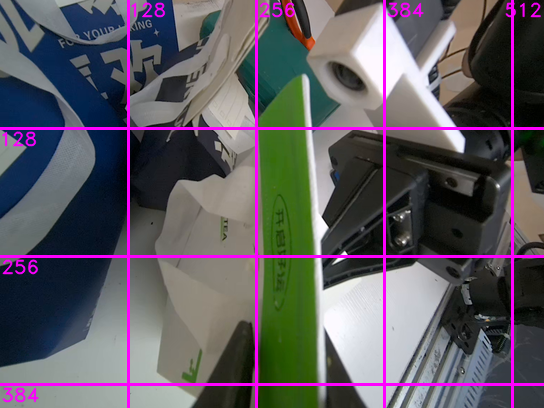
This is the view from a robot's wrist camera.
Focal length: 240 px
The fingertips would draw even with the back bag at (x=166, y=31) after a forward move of 274mm.
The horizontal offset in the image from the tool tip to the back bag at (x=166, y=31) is 136mm left.
